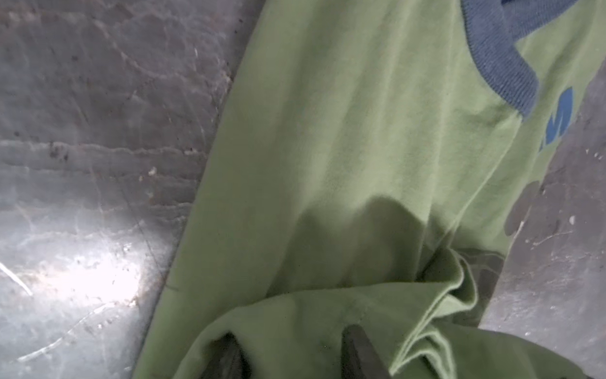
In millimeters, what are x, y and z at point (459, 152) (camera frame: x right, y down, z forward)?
(73, -16, 153)

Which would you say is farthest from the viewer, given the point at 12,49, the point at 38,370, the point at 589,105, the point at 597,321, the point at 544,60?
the point at 597,321

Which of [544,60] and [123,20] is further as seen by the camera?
[544,60]

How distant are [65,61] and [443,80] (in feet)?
0.44

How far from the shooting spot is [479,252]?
190 mm

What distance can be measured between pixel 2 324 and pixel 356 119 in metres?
0.14

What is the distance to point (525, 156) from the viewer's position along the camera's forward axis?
6.83 inches

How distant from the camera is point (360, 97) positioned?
120 mm

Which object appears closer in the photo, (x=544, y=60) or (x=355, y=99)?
(x=355, y=99)

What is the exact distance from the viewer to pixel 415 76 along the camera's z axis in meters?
0.13

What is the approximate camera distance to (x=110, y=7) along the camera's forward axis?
0.09 meters

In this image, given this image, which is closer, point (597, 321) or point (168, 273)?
point (168, 273)

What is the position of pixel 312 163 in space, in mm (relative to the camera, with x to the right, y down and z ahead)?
(3, -9, 123)

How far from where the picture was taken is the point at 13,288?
103 mm

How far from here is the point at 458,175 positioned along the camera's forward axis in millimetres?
157

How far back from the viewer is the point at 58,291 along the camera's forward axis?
0.11 meters

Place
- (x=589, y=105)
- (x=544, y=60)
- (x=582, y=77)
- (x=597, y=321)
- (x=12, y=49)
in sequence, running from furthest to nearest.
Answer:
1. (x=597, y=321)
2. (x=589, y=105)
3. (x=582, y=77)
4. (x=544, y=60)
5. (x=12, y=49)

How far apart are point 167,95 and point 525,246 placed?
9.61 inches

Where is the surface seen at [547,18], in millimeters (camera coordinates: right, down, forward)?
(114, -75, 151)

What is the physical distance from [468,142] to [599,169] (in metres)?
0.17

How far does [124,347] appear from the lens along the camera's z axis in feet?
0.41

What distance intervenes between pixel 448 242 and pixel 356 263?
0.06 meters

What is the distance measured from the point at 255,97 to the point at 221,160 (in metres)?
0.02
